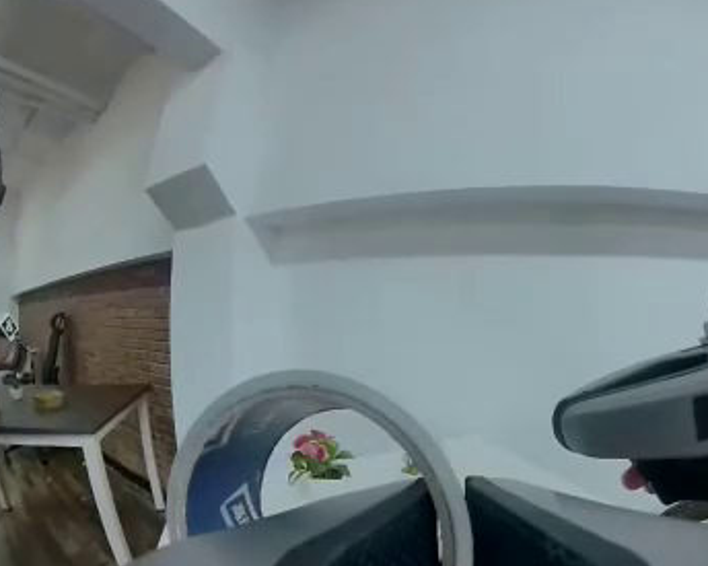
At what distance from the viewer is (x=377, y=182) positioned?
0.93 meters

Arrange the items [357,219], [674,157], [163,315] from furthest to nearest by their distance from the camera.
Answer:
[163,315] → [357,219] → [674,157]

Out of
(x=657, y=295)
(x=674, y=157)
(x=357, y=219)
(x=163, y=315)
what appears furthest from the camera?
(x=163, y=315)

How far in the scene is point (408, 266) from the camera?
101.2cm

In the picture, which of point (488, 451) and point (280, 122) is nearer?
point (488, 451)

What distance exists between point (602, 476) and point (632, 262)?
2.235ft

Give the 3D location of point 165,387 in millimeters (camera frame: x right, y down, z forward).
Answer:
(-1084, 542, 1669)

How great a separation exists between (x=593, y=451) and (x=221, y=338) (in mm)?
1180

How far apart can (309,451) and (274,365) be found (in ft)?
2.41

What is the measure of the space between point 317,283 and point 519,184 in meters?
0.76

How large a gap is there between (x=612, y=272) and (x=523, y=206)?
339 millimetres

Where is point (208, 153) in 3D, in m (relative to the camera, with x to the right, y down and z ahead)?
(-0.494, -0.432, 1.042)

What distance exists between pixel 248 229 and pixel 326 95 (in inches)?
21.41

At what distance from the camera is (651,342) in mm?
616

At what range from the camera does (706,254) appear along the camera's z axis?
55.6cm

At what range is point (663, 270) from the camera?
0.62 meters

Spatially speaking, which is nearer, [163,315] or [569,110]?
[569,110]

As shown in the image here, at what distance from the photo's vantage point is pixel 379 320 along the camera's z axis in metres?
1.04

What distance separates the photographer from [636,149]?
596 mm

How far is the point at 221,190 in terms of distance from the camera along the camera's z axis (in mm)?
1093

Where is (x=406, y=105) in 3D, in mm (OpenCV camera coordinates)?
(136, -556, 924)

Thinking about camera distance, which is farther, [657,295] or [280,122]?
[280,122]

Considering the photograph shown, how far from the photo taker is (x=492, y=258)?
34.81 inches
